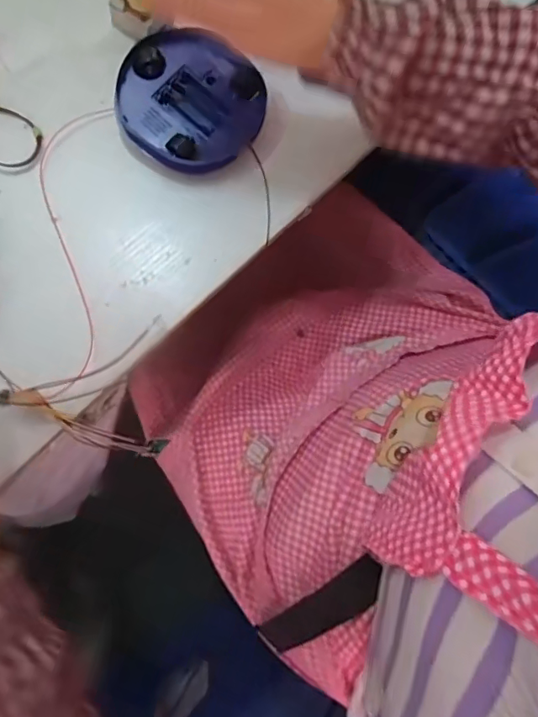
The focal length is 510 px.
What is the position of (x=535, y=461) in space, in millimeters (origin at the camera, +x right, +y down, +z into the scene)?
(121, 43, 274)

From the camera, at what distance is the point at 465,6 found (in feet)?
0.911

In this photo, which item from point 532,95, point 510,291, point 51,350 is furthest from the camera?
point 510,291

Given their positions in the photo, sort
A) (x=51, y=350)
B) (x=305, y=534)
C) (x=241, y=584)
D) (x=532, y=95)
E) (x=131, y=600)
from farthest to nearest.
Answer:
1. (x=131, y=600)
2. (x=241, y=584)
3. (x=305, y=534)
4. (x=51, y=350)
5. (x=532, y=95)

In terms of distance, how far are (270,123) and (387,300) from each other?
0.818 feet

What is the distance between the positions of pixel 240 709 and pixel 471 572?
0.653 m

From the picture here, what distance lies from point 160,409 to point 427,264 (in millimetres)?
325

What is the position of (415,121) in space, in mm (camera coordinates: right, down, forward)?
(92, -153, 317)

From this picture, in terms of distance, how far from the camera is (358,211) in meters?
0.572

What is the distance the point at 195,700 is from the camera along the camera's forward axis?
2.700ft

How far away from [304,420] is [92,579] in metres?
0.710

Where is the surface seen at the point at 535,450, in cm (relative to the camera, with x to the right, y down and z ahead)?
(12.3, 3.9, 27.8)

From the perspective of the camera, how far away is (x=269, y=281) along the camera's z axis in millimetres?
545

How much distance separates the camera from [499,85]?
290 mm

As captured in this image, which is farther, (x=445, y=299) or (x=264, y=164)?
(x=445, y=299)

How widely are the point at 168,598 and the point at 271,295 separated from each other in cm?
73.0

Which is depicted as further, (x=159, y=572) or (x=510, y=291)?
(x=159, y=572)

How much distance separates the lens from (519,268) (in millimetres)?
701

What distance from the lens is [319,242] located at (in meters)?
0.545

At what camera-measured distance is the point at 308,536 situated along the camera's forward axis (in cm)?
42.7

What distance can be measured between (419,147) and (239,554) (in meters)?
0.369

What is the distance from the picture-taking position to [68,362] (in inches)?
14.53

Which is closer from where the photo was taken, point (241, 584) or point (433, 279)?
point (241, 584)
